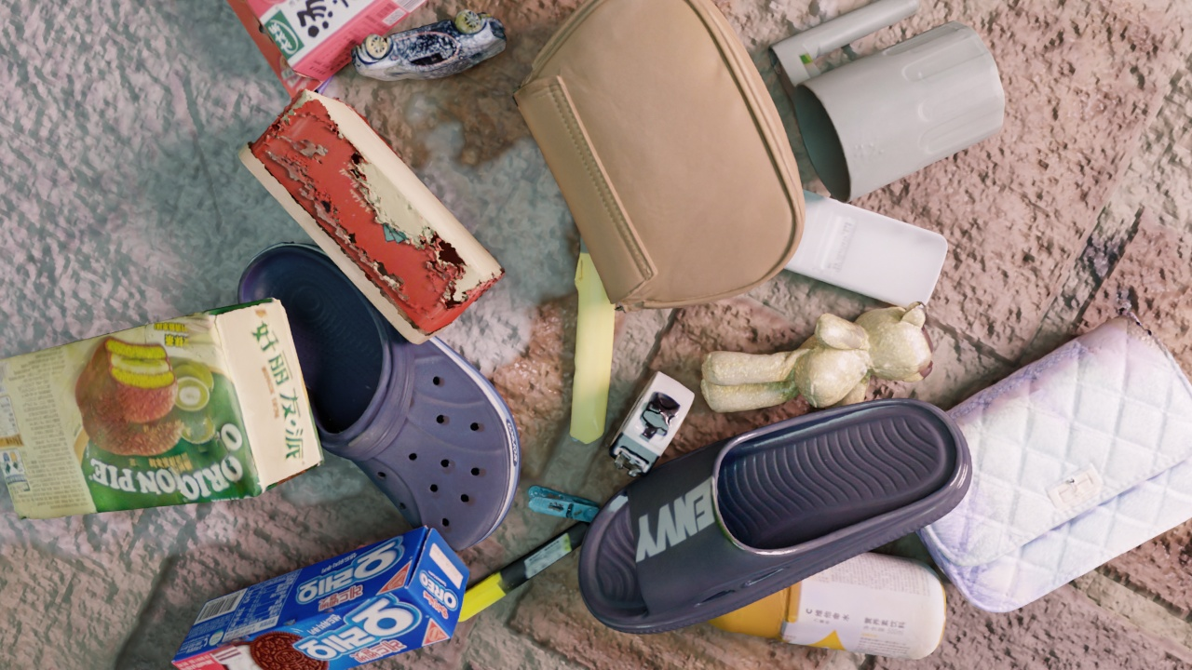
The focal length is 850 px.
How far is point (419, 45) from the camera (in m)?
0.56
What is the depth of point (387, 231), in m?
0.53
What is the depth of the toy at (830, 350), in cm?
58.4
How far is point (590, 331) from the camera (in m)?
0.60
